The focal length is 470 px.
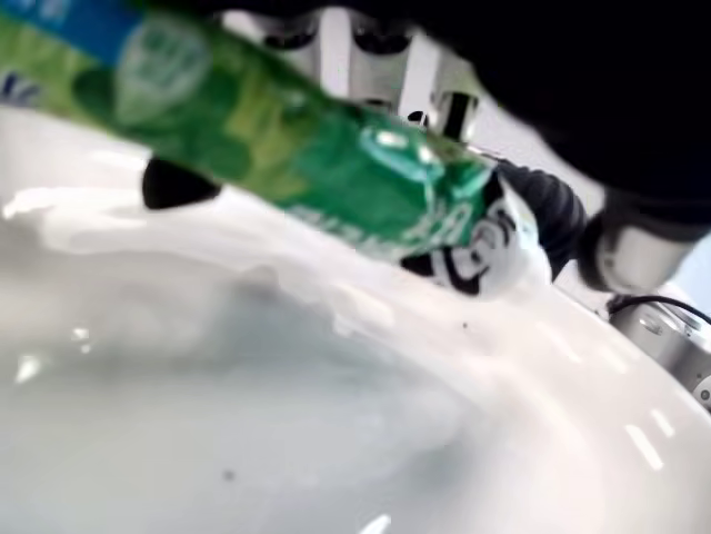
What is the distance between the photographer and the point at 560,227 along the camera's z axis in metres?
0.192

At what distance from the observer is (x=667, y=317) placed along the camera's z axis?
15.3 centimetres

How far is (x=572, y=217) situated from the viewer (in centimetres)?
19.6

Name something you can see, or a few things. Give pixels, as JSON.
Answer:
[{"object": "tube", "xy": [301, 168]}]
